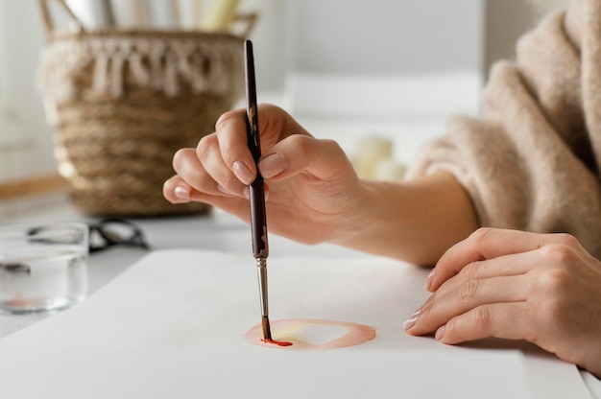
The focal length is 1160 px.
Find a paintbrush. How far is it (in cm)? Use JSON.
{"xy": [255, 187], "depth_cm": 77.8}
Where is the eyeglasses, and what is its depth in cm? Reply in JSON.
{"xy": [115, 235], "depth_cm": 107.2}
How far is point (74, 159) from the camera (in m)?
1.267
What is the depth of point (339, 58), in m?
1.466
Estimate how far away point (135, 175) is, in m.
1.249
